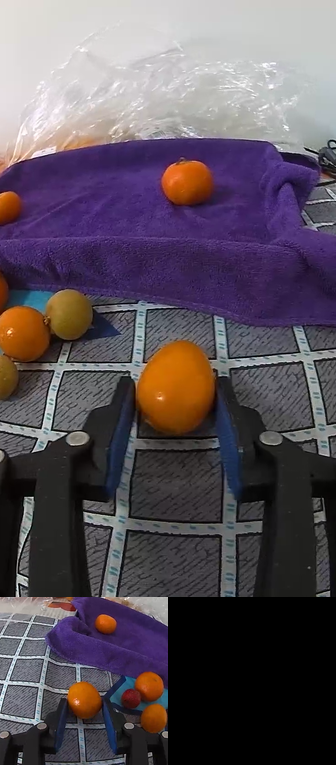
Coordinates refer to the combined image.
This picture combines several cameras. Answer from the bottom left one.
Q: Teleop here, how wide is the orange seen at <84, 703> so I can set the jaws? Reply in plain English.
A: Just about 3.0 cm.
